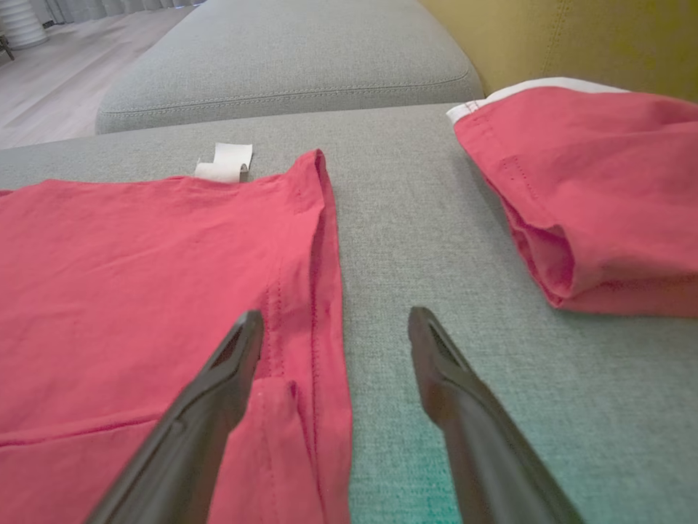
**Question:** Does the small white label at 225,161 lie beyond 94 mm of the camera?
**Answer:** yes

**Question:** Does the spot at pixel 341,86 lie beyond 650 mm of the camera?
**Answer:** no

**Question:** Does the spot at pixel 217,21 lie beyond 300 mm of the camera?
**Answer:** yes

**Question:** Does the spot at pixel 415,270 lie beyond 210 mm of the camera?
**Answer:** no

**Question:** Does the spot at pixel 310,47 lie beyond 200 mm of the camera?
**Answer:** yes

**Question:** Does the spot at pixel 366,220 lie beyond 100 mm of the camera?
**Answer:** yes

